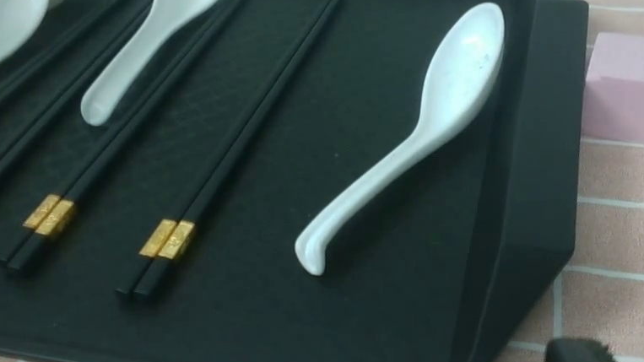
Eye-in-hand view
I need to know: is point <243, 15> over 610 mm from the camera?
No.

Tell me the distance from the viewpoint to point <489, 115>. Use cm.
37.6 cm.

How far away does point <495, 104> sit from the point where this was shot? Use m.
0.381 m.

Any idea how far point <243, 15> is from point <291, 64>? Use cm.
7.3 cm.

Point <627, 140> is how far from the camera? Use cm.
35.8 cm.

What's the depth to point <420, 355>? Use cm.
27.5 cm.

